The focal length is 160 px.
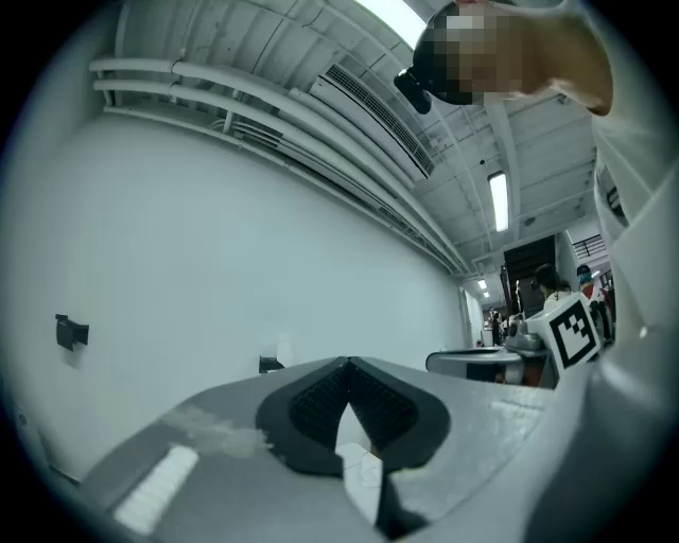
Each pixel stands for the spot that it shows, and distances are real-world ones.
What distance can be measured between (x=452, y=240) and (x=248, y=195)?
3.115 meters

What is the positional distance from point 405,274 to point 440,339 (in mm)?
1288

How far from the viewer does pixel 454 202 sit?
1816 millimetres

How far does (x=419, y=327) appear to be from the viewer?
6.070 ft

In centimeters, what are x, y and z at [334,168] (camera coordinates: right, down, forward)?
(-6.0, -97.5, 132.8)

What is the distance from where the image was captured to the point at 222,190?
86.4 cm

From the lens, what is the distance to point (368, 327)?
1.315 meters

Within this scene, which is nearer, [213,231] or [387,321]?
[213,231]

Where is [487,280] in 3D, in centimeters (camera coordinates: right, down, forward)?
(423.5, 21.1, 370.0)

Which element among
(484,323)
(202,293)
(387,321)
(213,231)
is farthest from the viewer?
(484,323)

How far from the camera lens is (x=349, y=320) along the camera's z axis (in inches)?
47.75

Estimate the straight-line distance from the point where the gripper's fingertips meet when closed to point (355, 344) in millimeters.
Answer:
1189

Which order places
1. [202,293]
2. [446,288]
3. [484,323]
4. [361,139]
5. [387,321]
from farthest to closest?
[484,323]
[446,288]
[387,321]
[361,139]
[202,293]

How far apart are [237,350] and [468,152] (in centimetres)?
254.9

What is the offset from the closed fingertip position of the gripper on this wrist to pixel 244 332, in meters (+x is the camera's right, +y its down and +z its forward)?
(-0.525, 0.265, 0.646)

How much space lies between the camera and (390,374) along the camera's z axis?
0.253ft

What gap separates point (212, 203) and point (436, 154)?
2025 mm

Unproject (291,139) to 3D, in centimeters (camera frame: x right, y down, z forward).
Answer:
(-41.3, -110.8, 106.7)

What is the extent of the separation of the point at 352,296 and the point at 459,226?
2.262 m

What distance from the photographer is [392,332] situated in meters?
1.484

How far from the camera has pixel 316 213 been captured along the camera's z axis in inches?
52.27

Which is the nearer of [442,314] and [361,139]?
[361,139]

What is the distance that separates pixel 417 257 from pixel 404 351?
147.0cm

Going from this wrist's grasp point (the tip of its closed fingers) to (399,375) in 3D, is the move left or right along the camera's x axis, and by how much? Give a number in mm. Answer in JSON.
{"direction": "right", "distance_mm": 23}

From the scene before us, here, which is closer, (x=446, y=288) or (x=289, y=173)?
(x=289, y=173)

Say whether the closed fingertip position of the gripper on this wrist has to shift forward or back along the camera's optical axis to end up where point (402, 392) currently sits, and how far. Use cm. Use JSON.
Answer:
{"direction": "back", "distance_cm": 5.1}

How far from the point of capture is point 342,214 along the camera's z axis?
1532 mm
